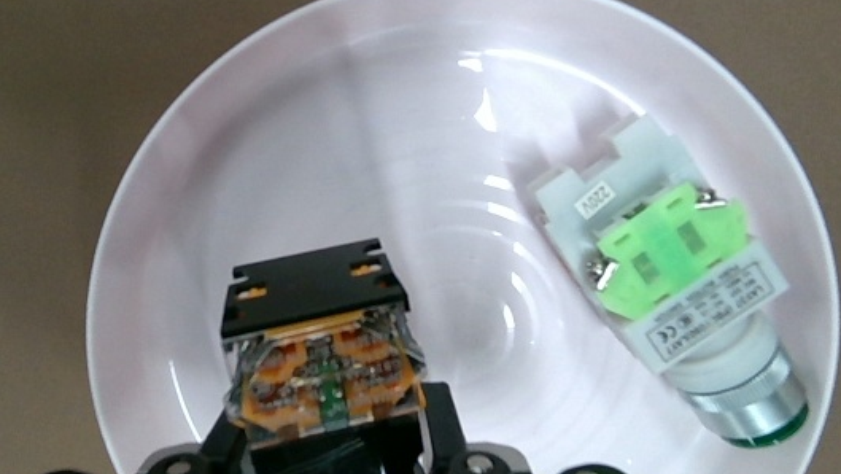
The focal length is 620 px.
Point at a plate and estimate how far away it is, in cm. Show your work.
Position in the image: (396, 110)
Opposite edges: (114, 200), (836, 293)
Size in pixels = sqrt((836 - 114)**2 + (293 - 200)**2) = 728 px
True size ~ 17.3 cm
Distance = focal length * true size / size in pixels = 620 * 17.3 / 728 = 14.7 cm
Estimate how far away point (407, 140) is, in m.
0.158
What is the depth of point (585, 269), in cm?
14.1
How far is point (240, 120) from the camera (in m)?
0.152
